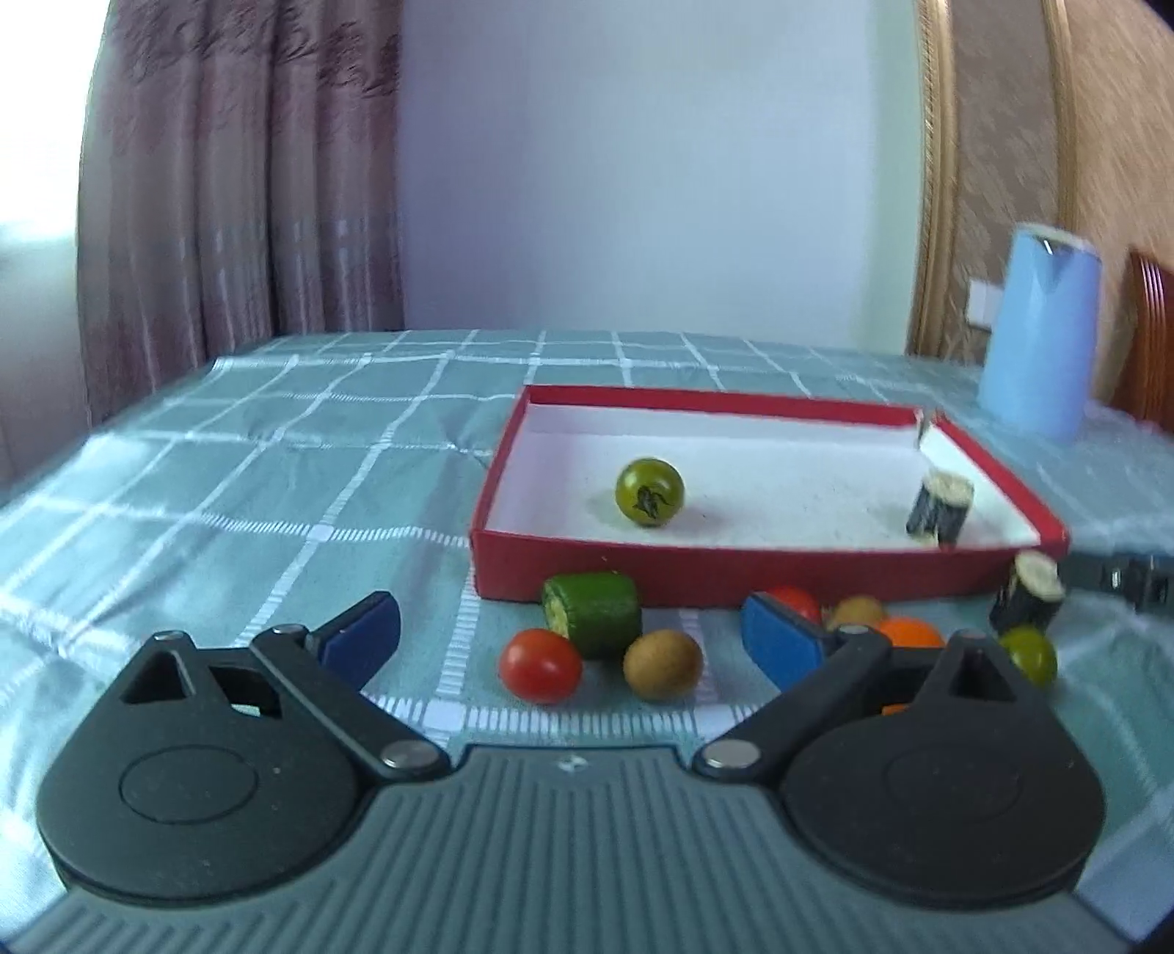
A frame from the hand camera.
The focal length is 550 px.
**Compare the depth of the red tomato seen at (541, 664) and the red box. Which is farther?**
The red box

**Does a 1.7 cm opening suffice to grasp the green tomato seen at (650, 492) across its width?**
No

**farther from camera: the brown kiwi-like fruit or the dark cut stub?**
The dark cut stub

